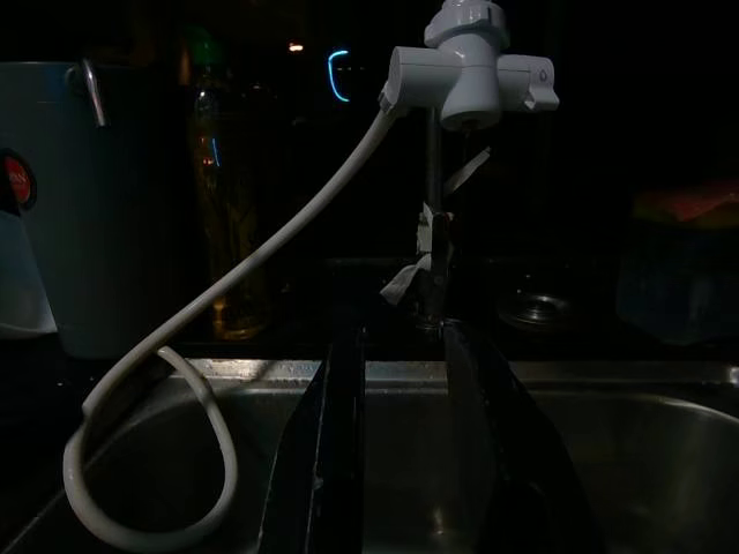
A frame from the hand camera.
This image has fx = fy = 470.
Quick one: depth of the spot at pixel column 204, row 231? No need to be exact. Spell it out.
Forty-two centimetres.
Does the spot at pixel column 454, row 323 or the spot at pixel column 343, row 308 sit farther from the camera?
The spot at pixel column 343, row 308.
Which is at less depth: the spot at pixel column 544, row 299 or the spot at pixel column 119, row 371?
The spot at pixel column 119, row 371.
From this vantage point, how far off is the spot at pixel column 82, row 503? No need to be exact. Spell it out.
Twenty-six centimetres.
